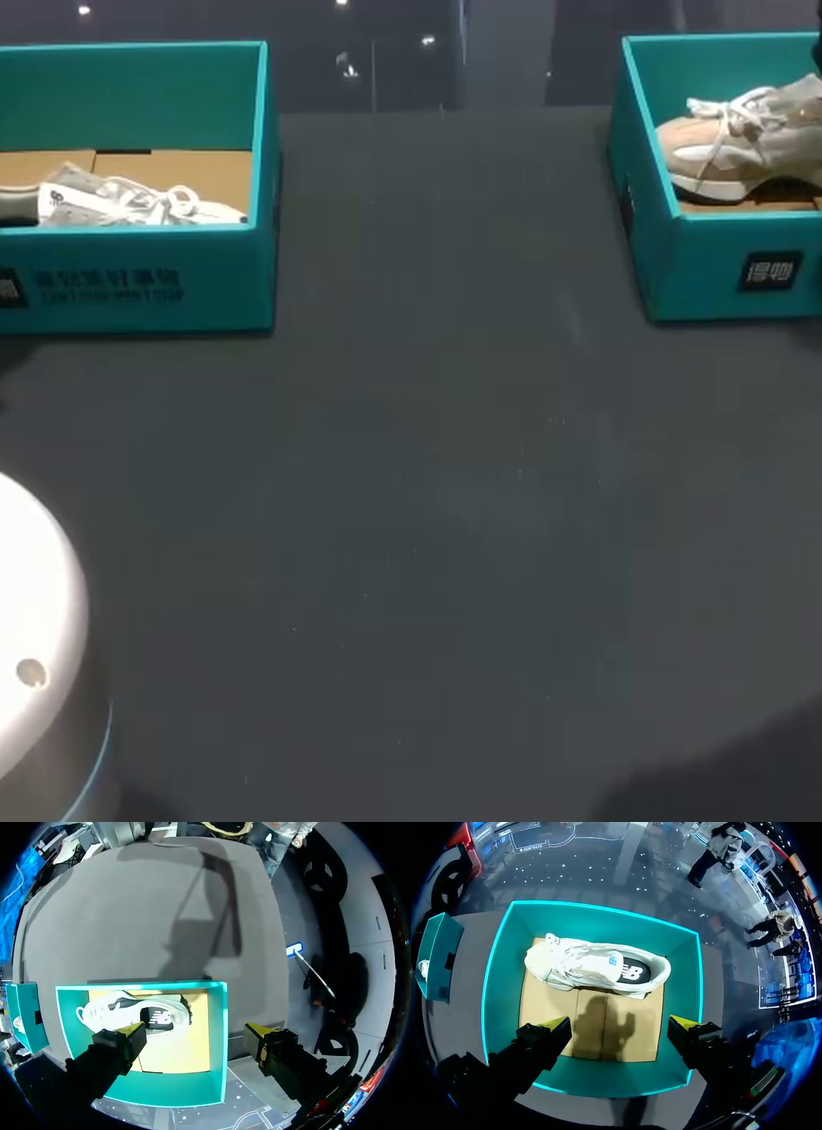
[request] Does the spot at 707,948 lie farther from the camera than the spot at 620,1019? True or false?
[reply] True.
[request] Depth check: which is nearer the camera, the spot at 597,924 or the cardboard liner at 604,1034?
[reply] The spot at 597,924.
[request] How far does the spot at 677,1007 lie from the point of view of this shot?
[reply] 0.265 m.
[request] From this vantage point, how far off is the spot at 545,925?
[reply] 0.248 m.
[request] What depth does the camera see the spot at 604,1014 at?
[reply] 0.295 m.
[request] What's the z-distance of the spot at 553,949 from the camera?
[reply] 0.225 m.
